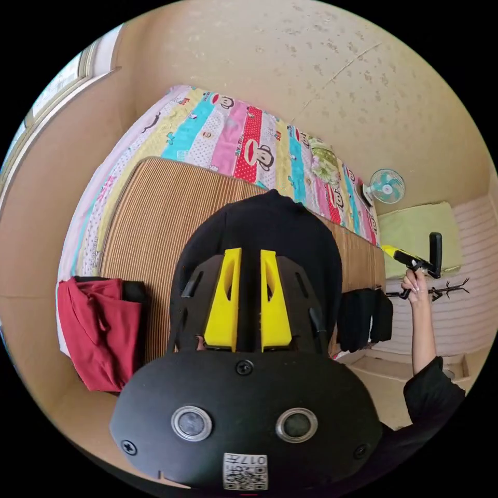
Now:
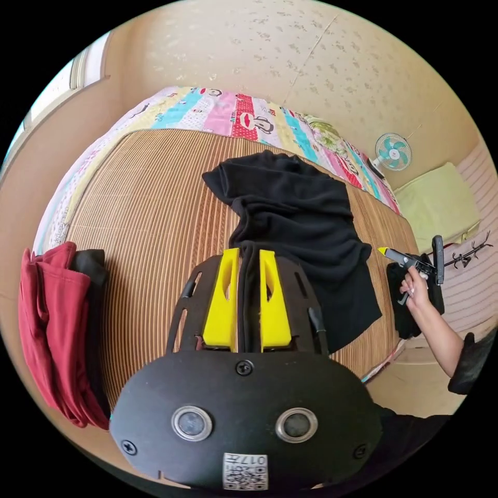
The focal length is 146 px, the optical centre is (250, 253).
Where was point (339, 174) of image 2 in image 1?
[321, 210]
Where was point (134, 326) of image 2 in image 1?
[163, 324]
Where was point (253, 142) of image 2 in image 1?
[251, 185]
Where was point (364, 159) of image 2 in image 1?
[358, 185]
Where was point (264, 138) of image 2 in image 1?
[262, 178]
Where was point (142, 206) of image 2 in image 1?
[165, 247]
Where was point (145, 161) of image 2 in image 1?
[162, 200]
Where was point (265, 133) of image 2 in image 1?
[264, 169]
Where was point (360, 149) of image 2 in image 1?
[357, 174]
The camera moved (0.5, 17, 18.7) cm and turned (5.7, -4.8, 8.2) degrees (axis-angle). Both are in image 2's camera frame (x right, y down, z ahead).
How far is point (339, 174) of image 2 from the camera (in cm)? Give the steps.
In image 1: (321, 210)
Lens distortion: too large to triangulate
Depth by eye: about 62.3 cm
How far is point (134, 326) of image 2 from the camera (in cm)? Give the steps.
In image 1: (163, 324)
Lens distortion: too large to triangulate
Depth by eye: about 20.0 cm
